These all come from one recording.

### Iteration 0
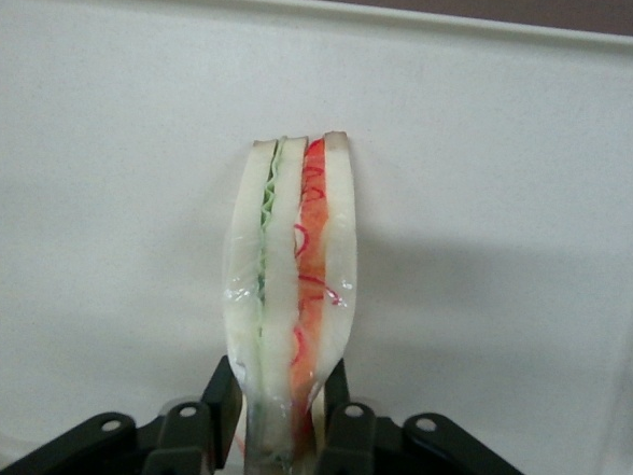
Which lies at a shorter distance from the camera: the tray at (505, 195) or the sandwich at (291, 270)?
The sandwich
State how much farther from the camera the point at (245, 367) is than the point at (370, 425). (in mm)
22 millimeters
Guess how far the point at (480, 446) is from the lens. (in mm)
100 millimeters
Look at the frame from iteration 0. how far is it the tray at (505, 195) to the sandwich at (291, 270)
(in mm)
123 millimeters

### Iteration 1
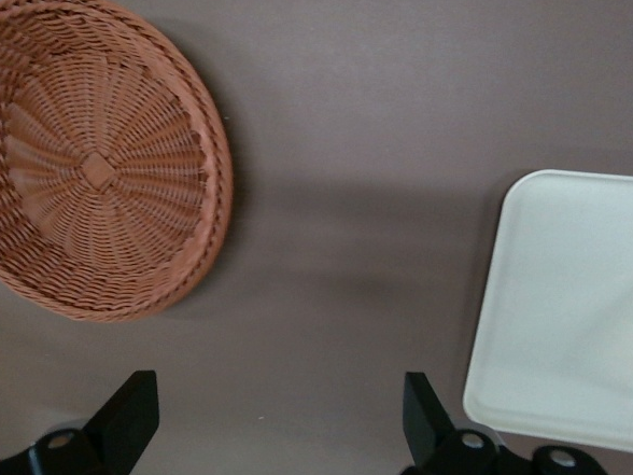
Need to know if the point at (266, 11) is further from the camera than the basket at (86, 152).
Nope
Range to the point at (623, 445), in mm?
412 millimeters
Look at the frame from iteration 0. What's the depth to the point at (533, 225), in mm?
205 millimeters
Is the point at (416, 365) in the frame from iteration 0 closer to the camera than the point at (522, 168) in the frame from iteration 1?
Yep
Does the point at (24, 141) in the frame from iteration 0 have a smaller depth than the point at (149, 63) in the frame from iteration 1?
Yep
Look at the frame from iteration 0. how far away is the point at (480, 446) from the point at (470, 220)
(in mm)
127 millimeters
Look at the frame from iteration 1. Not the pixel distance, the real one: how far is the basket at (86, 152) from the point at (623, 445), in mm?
610 millimeters
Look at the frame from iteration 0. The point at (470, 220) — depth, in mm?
206 millimeters
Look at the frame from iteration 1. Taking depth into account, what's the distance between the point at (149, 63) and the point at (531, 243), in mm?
374 millimeters
